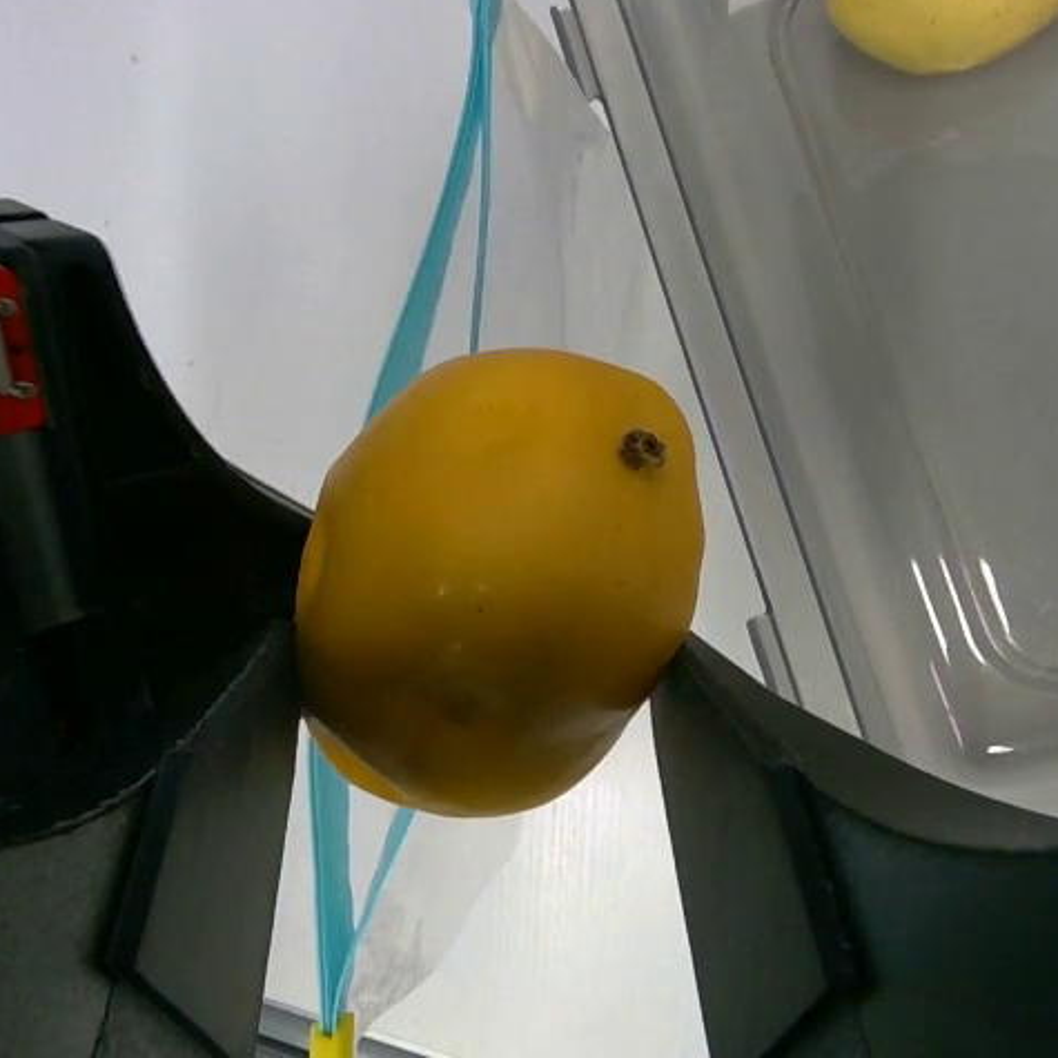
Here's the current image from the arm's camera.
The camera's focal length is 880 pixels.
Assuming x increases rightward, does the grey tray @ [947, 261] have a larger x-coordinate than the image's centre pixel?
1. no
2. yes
2
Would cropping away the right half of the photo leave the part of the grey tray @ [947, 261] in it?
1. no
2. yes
1
